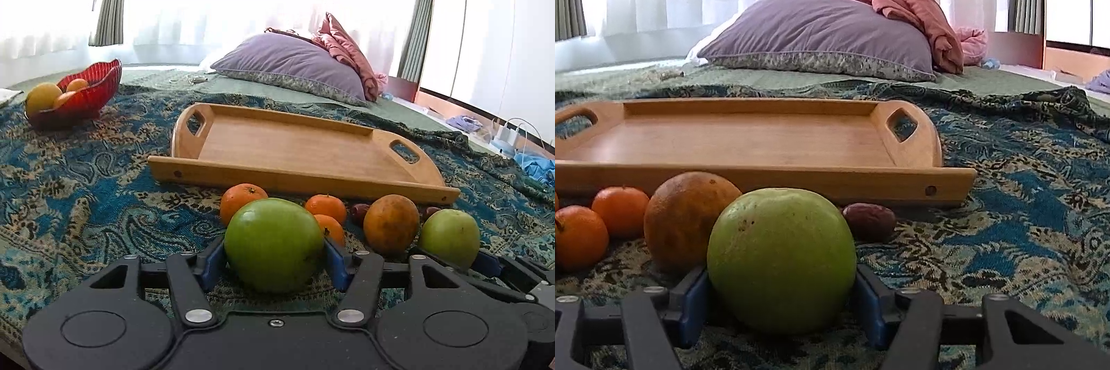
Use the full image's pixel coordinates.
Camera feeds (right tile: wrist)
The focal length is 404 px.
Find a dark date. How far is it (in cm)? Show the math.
Pixel: (869, 221)
Edges: (868, 204), (868, 242)
Apparent size = 242 - 204 = 38 px
Actual size ~ 2.0 cm
Distance = focal length * actual size / apparent size = 404 * 2.0 / 38 = 21.3 cm
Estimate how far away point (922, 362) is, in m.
0.063
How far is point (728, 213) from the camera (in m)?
0.129
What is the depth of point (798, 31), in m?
1.035
